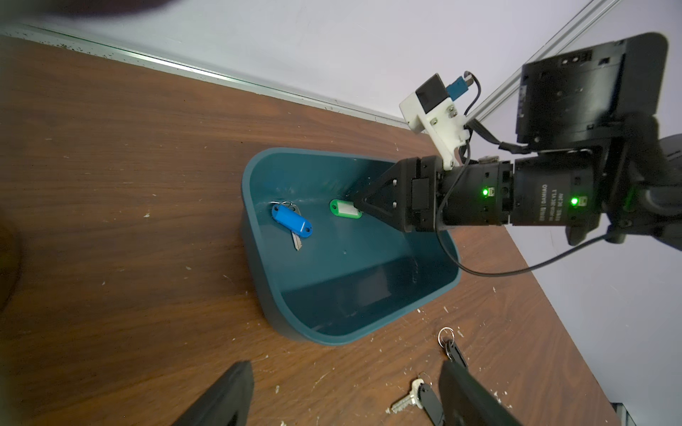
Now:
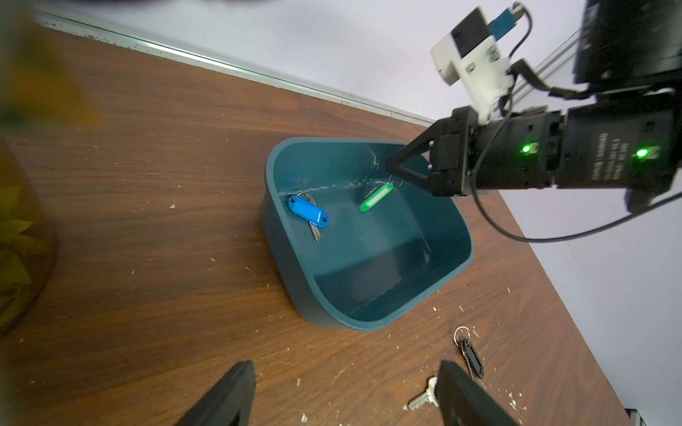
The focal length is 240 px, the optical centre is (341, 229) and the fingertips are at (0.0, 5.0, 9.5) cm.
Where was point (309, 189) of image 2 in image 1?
[294, 199]
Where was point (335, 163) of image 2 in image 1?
[316, 174]
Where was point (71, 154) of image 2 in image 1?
[39, 165]
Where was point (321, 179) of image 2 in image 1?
[305, 190]
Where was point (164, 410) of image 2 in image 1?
[135, 423]
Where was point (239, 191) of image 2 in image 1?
[218, 198]
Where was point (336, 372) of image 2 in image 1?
[316, 377]
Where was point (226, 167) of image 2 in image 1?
[203, 175]
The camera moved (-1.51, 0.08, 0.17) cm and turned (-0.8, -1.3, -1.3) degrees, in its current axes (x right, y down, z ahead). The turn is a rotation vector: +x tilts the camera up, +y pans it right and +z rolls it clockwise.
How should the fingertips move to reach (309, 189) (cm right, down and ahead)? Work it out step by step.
Same point in image 1: (294, 199)
Lens distortion: small
Corrected for the turn = (294, 199) rotated by (0.8, 1.3, 1.3) degrees = (300, 195)
Disparity in x = 300 - 309 = -9 px, too small to triangulate
Estimated depth ≈ 28.5 cm
Right of the camera ≈ -3.8 cm
Down from the camera ≈ -4.4 cm
From the fingertips = (right, down, depth) - fingertips = (-3.8, -4.4, 28.5) - (0.0, 5.0, 9.5) = (-3.8, -9.4, 19.0) cm
Would the fingertips close on that exact spot? no
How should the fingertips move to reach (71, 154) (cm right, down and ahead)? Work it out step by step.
Same point in image 1: (39, 165)
Lens distortion: small
Corrected for the turn = (39, 165) rotated by (0.8, 1.3, 1.3) degrees = (53, 157)
Disparity in x = 53 - 71 = -18 px
Pixels from centre = 53 - 341 = -288 px
Depth = (focal length × move right - pixels from centre × move ahead) / disparity = (240 × (-1.51) - (-288) × 0.17) / (-18) = (-362.4 - (-48.96)) / (-18) = -313.44 / (-18) = 17.4 cm
Right of the camera ≈ -19.6 cm
Down from the camera ≈ -5.2 cm
From the fingertips = (right, down, depth) - fingertips = (-19.6, -5.2, 17.4) - (0.0, 5.0, 9.5) = (-19.6, -10.2, 7.9) cm
Would the fingertips close on that exact spot? no
